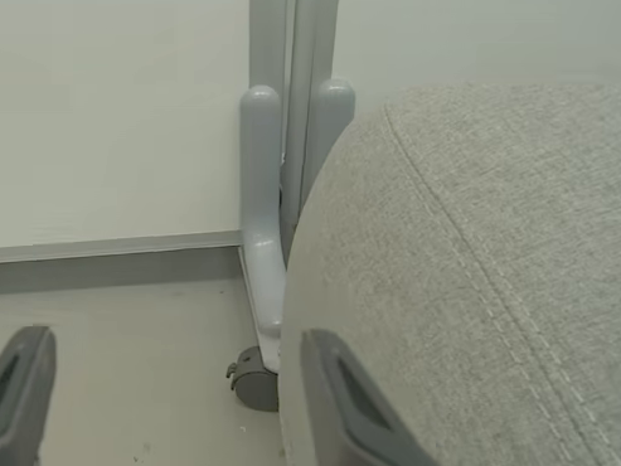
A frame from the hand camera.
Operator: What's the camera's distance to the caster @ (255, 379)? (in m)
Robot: 0.55 m
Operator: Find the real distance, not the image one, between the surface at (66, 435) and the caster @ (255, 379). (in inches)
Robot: 7 in
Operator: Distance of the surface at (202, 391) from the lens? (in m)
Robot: 0.58 m
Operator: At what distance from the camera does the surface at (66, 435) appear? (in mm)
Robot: 518 mm
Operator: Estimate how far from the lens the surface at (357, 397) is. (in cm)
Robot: 10 cm
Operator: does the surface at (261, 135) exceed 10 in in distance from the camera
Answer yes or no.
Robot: yes
